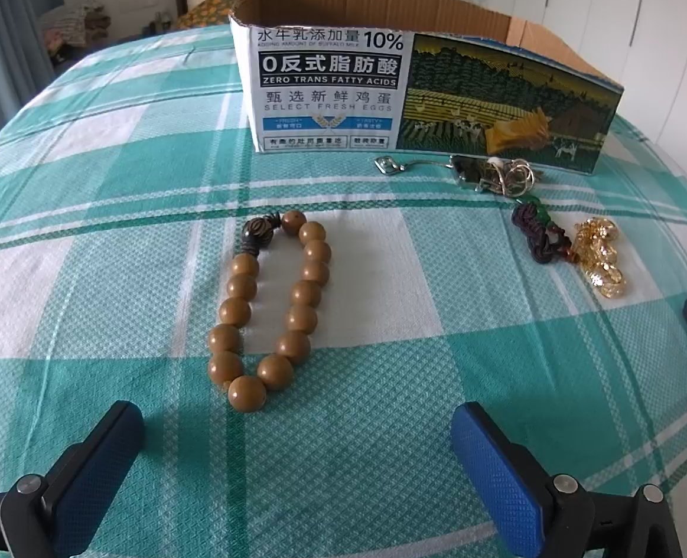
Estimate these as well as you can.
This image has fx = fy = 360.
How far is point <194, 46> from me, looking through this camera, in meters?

0.41 meters

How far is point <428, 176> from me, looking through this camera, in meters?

0.21 meters

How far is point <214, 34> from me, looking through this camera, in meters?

0.47 meters

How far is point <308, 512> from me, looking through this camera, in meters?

0.09 meters

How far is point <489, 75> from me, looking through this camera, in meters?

0.18 meters

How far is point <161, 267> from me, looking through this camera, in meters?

0.14 meters

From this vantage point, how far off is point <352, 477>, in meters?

0.10 meters

